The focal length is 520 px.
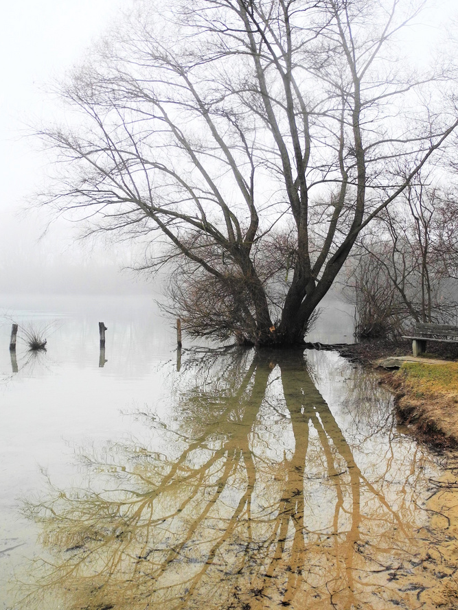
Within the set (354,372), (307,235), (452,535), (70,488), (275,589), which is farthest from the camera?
(307,235)

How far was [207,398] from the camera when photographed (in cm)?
1038

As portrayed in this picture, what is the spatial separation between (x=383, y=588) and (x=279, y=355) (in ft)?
44.8

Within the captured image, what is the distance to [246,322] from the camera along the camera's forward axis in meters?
17.6

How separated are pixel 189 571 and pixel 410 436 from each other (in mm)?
4392

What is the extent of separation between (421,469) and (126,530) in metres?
3.16

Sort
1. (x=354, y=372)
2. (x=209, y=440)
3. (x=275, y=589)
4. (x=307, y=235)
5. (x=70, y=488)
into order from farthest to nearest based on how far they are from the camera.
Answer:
(x=307, y=235) > (x=354, y=372) > (x=209, y=440) > (x=70, y=488) > (x=275, y=589)

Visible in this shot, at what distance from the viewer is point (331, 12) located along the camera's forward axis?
49.3 ft

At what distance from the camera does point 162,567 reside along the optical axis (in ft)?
12.1

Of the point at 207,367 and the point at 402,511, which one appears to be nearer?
the point at 402,511

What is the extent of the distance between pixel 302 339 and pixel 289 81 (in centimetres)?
874

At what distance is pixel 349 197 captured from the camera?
58.2 feet

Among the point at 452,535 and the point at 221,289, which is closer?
the point at 452,535

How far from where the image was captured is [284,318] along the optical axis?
18.1 metres

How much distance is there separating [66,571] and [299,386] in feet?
26.5

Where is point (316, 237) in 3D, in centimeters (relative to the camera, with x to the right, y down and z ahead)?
(302, -235, 1789)

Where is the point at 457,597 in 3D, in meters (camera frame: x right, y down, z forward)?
(1.38, 1.76, 3.15)

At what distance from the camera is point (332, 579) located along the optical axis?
135 inches

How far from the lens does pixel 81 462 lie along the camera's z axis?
20.6 feet

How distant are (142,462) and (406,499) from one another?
9.98 ft

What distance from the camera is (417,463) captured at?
5817 mm

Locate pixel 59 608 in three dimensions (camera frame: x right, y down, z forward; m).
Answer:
(-1.05, 1.89, 3.32)

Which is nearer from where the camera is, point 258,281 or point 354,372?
point 354,372
